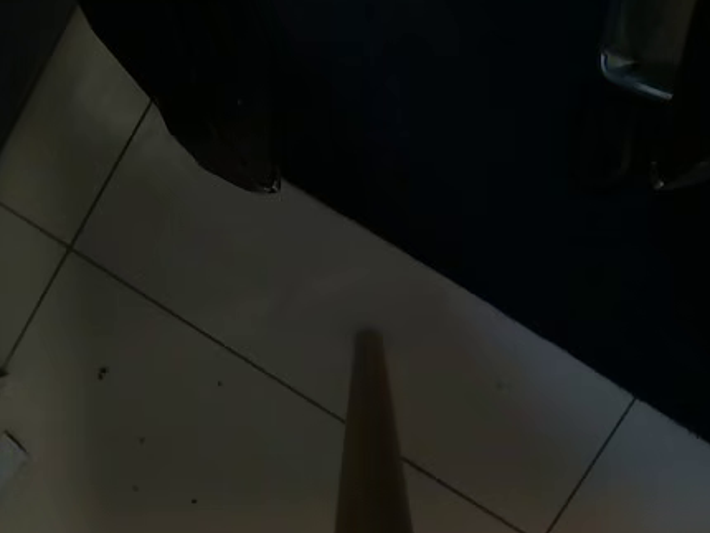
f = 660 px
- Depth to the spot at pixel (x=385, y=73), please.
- I'd estimate 25.4in.
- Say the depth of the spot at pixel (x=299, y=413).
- That's 27.0in.
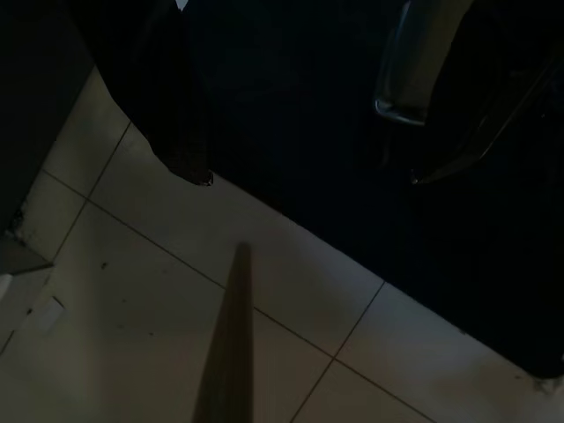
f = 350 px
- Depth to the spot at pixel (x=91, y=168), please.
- I'd estimate 27.6in.
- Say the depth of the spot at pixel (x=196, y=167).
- That's 3.9in.
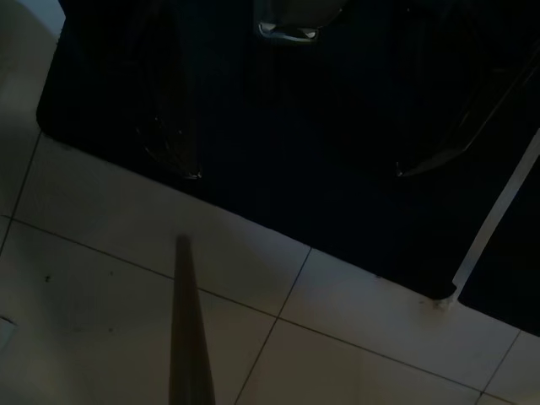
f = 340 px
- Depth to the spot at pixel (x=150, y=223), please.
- I'd estimate 26.5in.
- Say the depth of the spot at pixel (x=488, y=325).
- That's 30.8in.
